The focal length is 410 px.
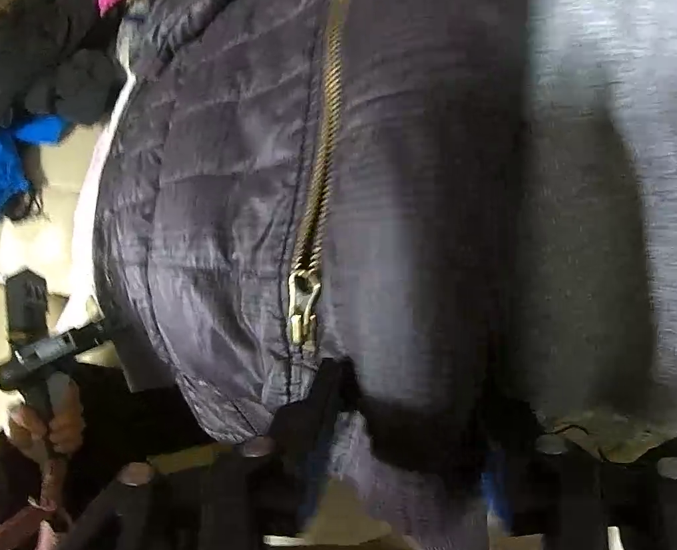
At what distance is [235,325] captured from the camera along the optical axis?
187 mm

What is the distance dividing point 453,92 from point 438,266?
4.3 centimetres

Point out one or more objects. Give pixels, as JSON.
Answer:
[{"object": "jacket", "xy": [271, 164]}]

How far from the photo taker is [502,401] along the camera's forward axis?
93mm

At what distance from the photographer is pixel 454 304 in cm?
8.9

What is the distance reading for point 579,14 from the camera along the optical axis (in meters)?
0.080

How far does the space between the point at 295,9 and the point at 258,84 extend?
0.142 ft

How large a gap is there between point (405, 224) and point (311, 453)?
0.055 meters

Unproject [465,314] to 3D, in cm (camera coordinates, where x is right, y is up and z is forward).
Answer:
(2.9, -0.9, 9.0)

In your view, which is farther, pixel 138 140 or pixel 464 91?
pixel 138 140

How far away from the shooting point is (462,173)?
0.294ft

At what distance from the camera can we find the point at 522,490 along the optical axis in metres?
0.066

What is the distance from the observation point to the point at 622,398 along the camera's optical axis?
87mm

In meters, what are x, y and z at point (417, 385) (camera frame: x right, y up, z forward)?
(0.018, -0.026, 0.092)

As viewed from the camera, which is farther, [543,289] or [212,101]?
[212,101]

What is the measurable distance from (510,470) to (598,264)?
0.055 m

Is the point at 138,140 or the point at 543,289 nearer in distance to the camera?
the point at 543,289

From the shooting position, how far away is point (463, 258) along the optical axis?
0.090 meters
